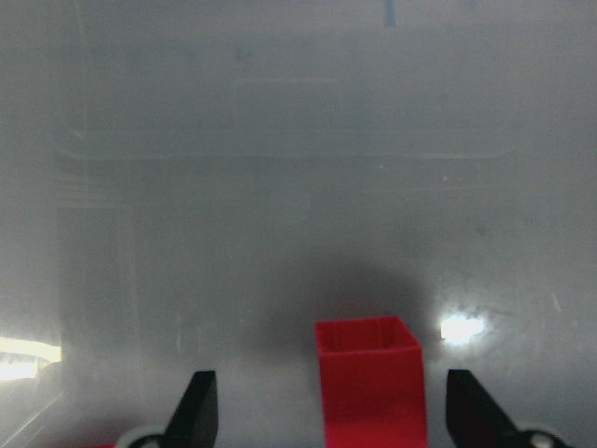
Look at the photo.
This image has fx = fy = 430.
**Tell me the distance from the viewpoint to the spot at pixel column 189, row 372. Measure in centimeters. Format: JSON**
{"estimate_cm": 16.8}

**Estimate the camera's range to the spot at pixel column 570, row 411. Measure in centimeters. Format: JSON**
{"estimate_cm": 17.4}

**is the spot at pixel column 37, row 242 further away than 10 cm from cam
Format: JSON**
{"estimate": true}

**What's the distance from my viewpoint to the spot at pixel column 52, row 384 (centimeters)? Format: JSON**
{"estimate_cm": 16.6}

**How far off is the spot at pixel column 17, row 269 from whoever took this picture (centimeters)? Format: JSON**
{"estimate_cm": 16.3}

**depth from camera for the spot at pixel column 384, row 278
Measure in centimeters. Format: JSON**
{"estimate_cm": 16.8}

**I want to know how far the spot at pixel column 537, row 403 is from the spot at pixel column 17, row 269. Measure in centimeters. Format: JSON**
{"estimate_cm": 21.1}

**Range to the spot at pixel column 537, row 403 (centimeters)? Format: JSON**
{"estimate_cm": 17.3}

